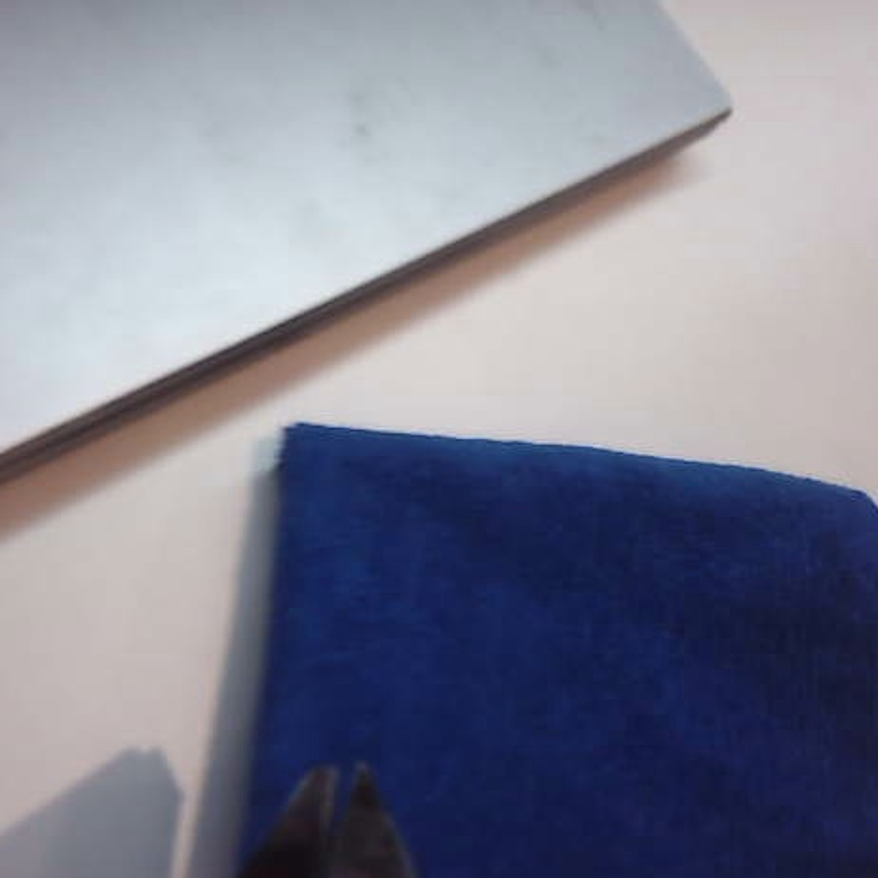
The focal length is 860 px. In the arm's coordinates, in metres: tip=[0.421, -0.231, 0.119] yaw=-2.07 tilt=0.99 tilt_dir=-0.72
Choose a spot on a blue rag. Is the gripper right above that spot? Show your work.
Blue rag: pixel (610, 673)
Spot straight below the gripper: (236, 831)
Error right in the image ≈ 0.075 m
Error up in the image ≈ 0.034 m
Image right, in the arm's axes = (cos(yaw), sin(yaw)) = (cos(-2.07), sin(-2.07)) = (-0.479, -0.878)
Image up, in the arm's axes = (-sin(yaw), cos(yaw)) = (0.878, -0.479)
Move = error right × image right + error up × image up = 0.075 × (-0.479, -0.878) + 0.034 × (0.878, -0.479) = (-0.006, -0.082) m
Goal = tip + move = (0.421, -0.231) + (-0.006, -0.082) = (0.415, -0.313) m
Length of the move = √((-0.006)² + (-0.082)²) = 0.082 m
Lined up (within 0.02 m)? 0.082 ≥ 0.02, so no
